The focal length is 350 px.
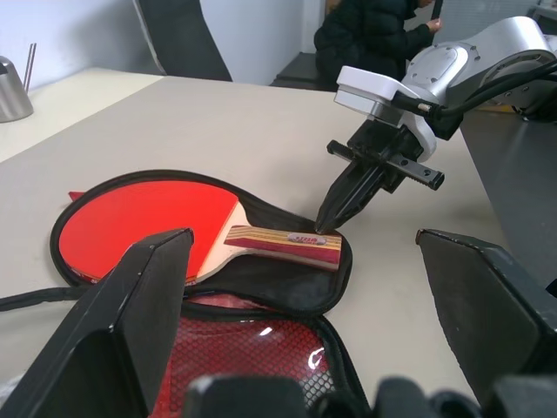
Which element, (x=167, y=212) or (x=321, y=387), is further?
(x=167, y=212)

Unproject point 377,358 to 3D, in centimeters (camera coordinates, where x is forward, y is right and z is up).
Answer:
(23.3, 6.8, -9.9)

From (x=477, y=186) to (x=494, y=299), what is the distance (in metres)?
0.40

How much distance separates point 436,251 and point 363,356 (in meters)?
0.17

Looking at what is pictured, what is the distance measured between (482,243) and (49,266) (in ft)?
1.12

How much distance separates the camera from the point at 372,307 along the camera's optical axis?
0.27 meters

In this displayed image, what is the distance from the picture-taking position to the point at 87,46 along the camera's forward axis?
33.42 inches

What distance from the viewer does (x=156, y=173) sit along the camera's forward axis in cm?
41.0

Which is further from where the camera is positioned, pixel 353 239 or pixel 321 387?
pixel 353 239

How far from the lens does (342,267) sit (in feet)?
0.94

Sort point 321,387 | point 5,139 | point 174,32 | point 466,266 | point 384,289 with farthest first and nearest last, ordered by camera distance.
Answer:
point 174,32
point 5,139
point 384,289
point 321,387
point 466,266

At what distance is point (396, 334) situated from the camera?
0.25 meters

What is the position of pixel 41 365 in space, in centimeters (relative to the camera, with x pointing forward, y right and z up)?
(5.5, -3.9, -2.5)

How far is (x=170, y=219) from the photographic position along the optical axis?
334 mm

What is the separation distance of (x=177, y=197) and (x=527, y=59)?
0.33 m

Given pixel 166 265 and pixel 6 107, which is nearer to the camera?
pixel 166 265

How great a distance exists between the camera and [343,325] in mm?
254

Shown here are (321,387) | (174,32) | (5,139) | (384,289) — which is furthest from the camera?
(174,32)

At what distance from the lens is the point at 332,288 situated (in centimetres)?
26.8

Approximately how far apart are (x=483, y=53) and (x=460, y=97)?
0.04 meters

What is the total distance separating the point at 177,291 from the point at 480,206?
1.247ft

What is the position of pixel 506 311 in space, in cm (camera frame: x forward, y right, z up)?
(6.5, 4.4, -1.9)

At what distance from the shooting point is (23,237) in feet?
1.11
